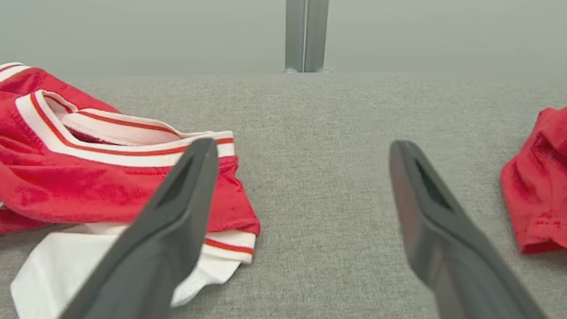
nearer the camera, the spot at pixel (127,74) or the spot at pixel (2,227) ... spot at pixel (2,227)
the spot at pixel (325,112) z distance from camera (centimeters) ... 38.6
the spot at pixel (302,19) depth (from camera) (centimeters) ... 74.4
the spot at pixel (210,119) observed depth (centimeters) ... 37.1
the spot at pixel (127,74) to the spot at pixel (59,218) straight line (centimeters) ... 60.1
